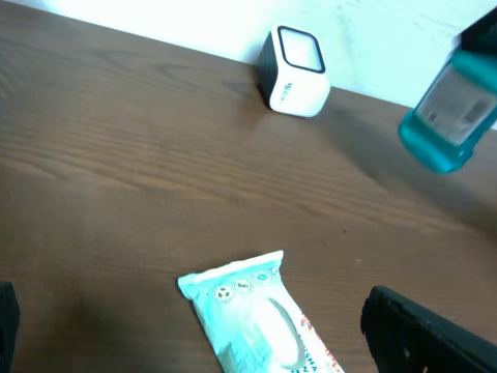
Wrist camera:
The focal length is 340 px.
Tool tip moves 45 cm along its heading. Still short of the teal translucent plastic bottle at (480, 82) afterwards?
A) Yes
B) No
B
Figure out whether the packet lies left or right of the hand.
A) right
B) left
A
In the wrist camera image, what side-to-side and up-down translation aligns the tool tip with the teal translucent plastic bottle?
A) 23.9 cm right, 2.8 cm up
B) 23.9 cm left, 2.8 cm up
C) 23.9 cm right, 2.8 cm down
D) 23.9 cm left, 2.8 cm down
A
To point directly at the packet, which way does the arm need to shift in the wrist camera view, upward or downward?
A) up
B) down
B
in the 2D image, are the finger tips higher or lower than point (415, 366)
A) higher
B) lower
A
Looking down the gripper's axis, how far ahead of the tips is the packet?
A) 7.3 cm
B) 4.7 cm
A
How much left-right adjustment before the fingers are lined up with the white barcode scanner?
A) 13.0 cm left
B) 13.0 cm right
B
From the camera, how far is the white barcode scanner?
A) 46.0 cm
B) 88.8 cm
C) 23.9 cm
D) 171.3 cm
A
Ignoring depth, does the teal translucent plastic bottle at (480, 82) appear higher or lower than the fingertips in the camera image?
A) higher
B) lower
A
